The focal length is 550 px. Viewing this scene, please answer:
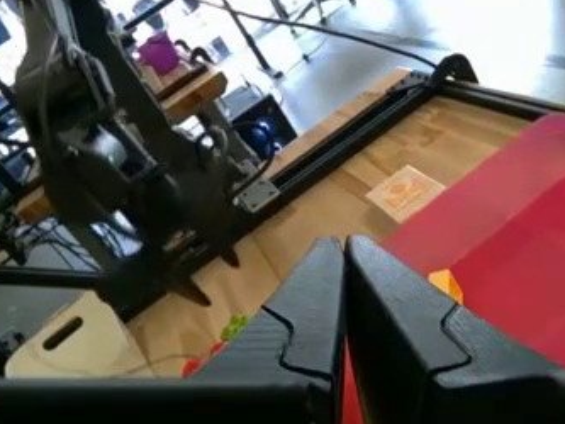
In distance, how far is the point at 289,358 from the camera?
6.3 centimetres

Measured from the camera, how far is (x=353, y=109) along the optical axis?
0.92 metres

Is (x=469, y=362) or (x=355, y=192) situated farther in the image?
(x=355, y=192)

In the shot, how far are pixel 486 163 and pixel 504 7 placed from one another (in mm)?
3310

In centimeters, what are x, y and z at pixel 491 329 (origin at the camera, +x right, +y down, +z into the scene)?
(2.6, 1.5, 7.0)

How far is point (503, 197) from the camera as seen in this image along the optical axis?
0.53 meters

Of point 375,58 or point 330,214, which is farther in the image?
point 375,58

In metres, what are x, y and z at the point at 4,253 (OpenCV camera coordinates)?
(-0.921, 0.136, 1.868)

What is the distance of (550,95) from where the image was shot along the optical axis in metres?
2.34

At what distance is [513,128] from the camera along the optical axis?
650 millimetres

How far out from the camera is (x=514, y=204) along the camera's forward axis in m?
0.53

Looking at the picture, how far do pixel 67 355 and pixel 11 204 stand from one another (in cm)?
129.9

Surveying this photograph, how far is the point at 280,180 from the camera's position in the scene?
0.85 metres

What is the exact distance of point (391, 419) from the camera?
80 millimetres

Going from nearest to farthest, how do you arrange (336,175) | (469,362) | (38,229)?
(469,362)
(336,175)
(38,229)

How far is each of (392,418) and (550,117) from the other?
511 millimetres

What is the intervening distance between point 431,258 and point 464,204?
2.36 inches

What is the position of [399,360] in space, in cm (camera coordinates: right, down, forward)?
(1.6, 2.0, 7.5)

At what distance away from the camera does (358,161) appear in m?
0.79

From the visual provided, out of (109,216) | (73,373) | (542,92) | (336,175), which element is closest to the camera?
(109,216)

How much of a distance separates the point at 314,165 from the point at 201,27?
3.44 metres

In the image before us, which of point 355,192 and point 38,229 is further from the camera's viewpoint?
point 38,229

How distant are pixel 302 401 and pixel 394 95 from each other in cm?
87.4
